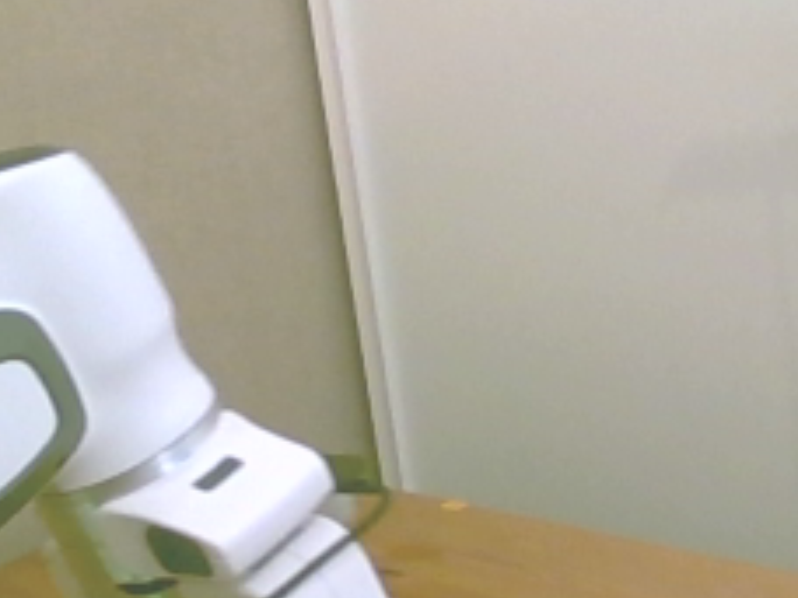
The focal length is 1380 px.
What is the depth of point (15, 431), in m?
0.505
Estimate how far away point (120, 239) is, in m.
0.566
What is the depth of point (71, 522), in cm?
57.3
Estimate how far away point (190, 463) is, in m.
0.572
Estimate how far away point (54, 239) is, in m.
0.539
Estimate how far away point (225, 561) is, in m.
0.540
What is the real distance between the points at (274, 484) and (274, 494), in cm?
0.4
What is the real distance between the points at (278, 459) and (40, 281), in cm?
11.9
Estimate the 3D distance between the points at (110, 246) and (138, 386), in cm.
5.8
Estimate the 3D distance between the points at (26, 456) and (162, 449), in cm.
7.1
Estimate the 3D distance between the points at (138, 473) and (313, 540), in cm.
7.7
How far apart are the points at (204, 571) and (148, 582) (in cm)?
4.4
